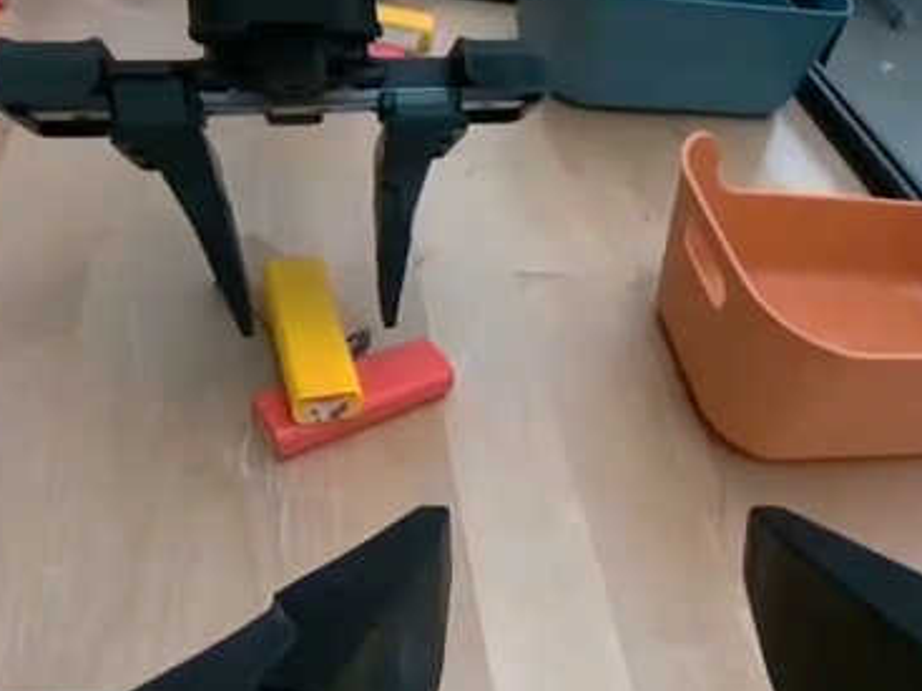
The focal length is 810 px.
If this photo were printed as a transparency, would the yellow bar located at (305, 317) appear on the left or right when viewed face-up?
Left
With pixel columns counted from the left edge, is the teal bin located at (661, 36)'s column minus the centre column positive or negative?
Positive
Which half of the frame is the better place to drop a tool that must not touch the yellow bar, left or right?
Right
